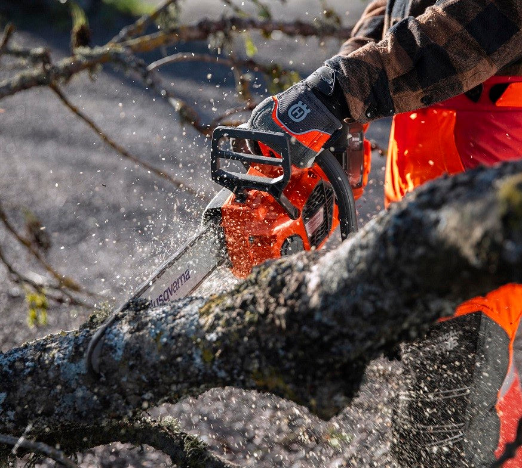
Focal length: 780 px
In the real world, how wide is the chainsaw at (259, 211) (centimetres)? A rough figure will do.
I'd put it at 20 centimetres.
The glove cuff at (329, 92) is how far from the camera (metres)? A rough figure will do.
It's roughly 1.08 metres from the lens.
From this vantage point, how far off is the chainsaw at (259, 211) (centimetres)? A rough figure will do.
About 113 centimetres.
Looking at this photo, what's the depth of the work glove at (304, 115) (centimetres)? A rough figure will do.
That's 108 centimetres.
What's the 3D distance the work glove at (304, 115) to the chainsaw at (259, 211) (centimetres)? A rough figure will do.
roughly 15 centimetres
